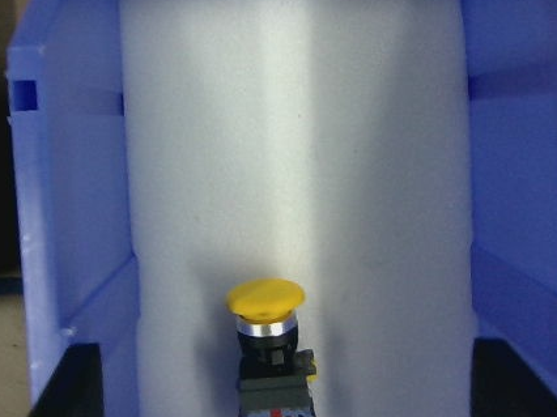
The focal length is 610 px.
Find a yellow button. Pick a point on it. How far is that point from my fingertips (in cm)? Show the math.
Where the fingertips would meet: pixel (282, 356), depth: about 16.0 cm
Yellow button: pixel (263, 301), depth: about 28.4 cm
Ahead = object depth - fingertip depth = 28.4 - 16.0 = 12.4 cm
Right of the fingertips: about 0.0 cm
Down from the fingertips: about 1.9 cm
Distance = sqrt(ahead^2 + right^2 + down^2) = sqrt(12.4^2 + 0.0^2 + 1.9^2) = 12.5 cm
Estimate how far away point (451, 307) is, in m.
0.31
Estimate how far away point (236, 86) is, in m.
0.31
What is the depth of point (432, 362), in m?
0.31
